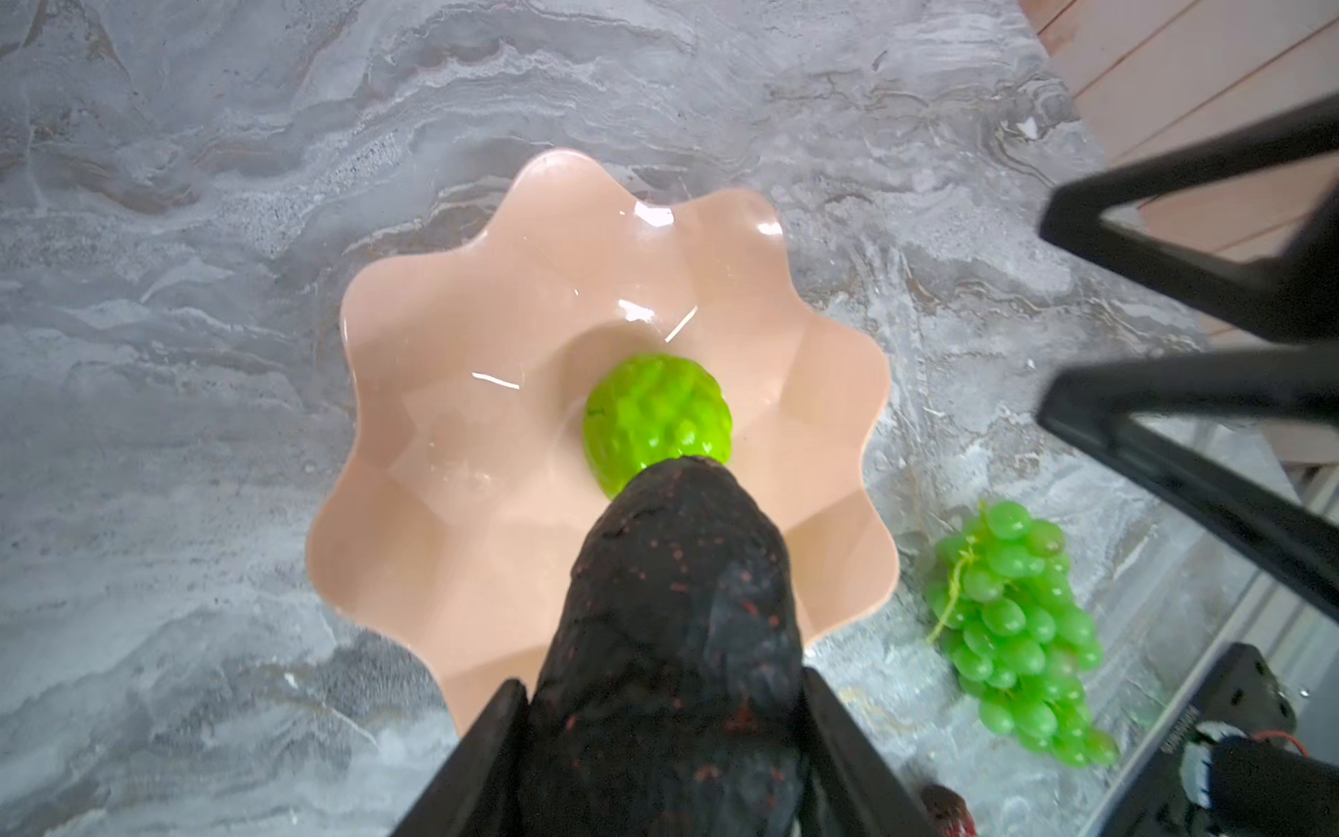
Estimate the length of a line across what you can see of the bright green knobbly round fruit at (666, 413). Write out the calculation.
Physical size ≈ 6.6 cm
Endpoints: (583, 439), (721, 396)
Size in the image = √((721 − 583)² + (439 − 396)²) = 145 px
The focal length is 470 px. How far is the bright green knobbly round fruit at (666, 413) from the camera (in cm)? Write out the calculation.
Distance = focal length × physical size / size in the image = 470 × 6.6 / 145 = 21.4 cm
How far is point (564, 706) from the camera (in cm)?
7.7
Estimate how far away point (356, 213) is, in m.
0.245
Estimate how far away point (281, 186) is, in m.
0.238
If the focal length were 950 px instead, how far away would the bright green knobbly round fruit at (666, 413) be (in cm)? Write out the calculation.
Distance = focal length × physical size / size in the image = 950 × 6.6 / 145 = 43.2 cm
